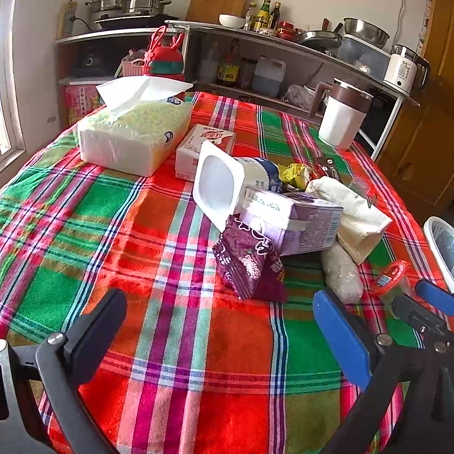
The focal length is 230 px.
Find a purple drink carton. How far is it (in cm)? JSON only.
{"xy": [294, 220], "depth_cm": 14.3}
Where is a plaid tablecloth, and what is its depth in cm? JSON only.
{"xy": [109, 236], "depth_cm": 17.2}
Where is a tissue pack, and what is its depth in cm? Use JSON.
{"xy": [136, 134], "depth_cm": 20.4}
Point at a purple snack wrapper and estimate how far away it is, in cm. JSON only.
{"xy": [251, 262], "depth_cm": 13.2}
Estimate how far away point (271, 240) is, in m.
0.151
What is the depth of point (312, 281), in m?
0.178
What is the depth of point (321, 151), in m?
0.374
